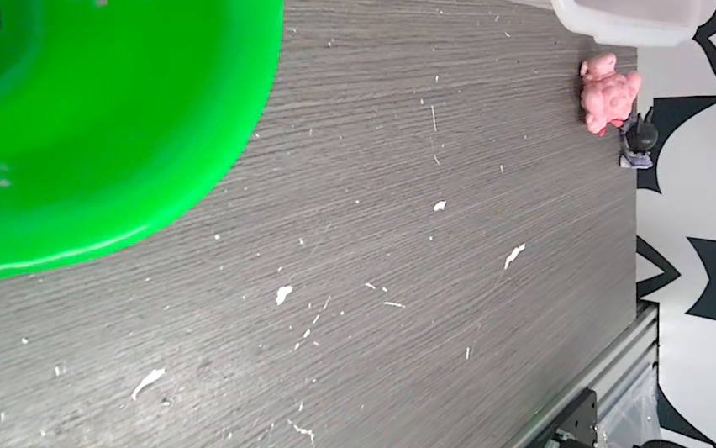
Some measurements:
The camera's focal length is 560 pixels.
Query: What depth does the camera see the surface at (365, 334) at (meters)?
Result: 0.348 m
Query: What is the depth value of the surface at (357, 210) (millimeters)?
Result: 332 mm
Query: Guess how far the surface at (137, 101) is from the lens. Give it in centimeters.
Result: 17.1 cm
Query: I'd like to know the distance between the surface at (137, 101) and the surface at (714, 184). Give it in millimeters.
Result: 689 mm
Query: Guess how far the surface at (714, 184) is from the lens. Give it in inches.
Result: 25.5 in
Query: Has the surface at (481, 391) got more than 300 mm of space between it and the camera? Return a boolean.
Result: True
